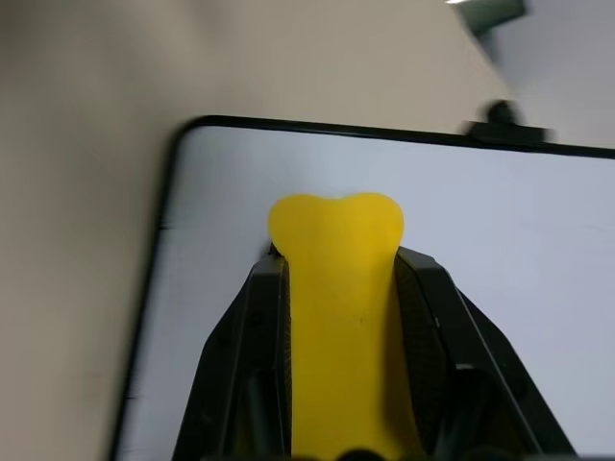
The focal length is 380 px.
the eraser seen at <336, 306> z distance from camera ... 91 millimetres
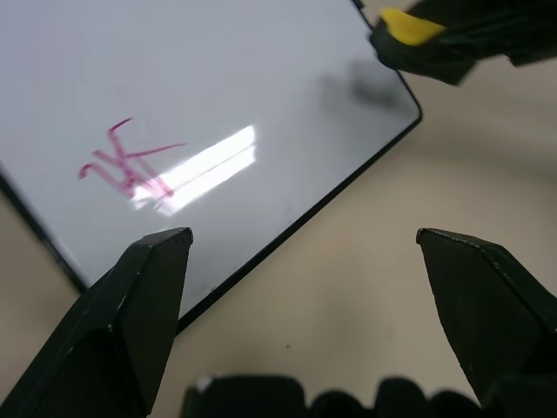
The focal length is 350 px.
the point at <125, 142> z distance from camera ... 153 millimetres
